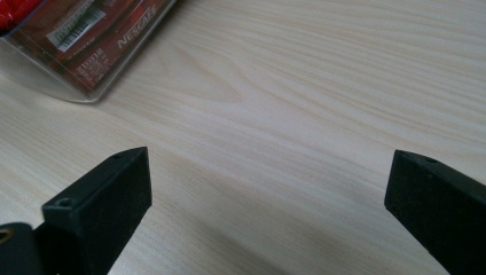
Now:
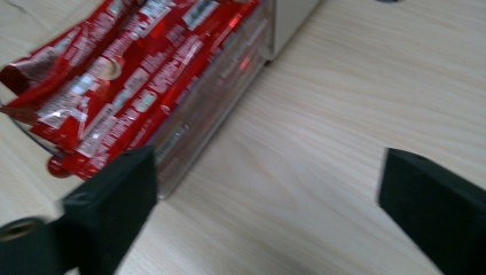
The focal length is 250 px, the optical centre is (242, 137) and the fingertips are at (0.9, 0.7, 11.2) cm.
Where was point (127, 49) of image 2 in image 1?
out of view
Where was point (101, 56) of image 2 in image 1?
out of view
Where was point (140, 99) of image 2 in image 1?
out of view
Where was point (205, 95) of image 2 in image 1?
out of view
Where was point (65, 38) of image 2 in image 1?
out of view
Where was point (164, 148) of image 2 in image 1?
[77, 26]
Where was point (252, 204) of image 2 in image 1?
[194, 101]
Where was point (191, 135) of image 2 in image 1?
[116, 26]
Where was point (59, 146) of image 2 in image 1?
out of view
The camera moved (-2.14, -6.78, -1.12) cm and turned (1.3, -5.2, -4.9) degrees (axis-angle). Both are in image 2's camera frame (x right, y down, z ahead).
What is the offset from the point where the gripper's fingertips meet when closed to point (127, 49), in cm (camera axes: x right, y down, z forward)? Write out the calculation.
Match in image 1: out of view, so can't triangulate
Depth by eye ≈ 14.9 cm
Right of the camera = (x - centre x) × depth / focal length = (127 - 242) × 14.9 / 250 = -6.9 cm
Down from the camera = (y - centre y) × depth / focal length = (49 - 137) × 14.9 / 250 = -5.2 cm
From the fingertips = (right, down, depth) - fingertips = (-6.9, -5.2, 14.9) - (0.9, 0.7, 11.2) = (-7.8, -5.9, 3.7) cm
Between the fingers? no
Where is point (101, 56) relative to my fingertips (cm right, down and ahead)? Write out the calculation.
Match in image 1: out of view, so can't triangulate
Depth by eye ≈ 16.8 cm
Right of the camera = (x - centre x) × depth / focal length = (101 - 242) × 16.8 / 250 = -9.5 cm
Down from the camera = (y - centre y) × depth / focal length = (56 - 137) × 16.8 / 250 = -5.4 cm
From the fingertips = (right, down, depth) - fingertips = (-9.5, -5.4, 16.8) - (0.9, 0.7, 11.2) = (-10.4, -6.1, 5.6) cm
Between the fingers? no
